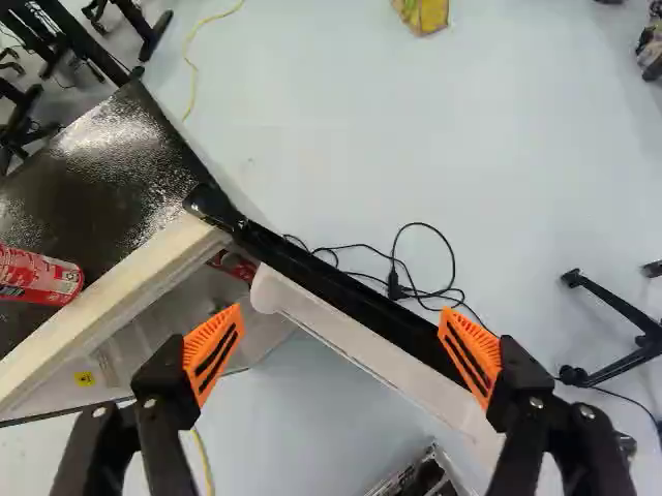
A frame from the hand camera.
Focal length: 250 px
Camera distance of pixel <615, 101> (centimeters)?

121.6 cm

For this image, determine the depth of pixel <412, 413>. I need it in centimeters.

92.5 cm

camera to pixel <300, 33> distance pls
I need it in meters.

1.703 m

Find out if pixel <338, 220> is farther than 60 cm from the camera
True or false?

True

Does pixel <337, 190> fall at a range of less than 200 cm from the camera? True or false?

True

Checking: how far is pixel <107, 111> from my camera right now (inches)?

16.8 in

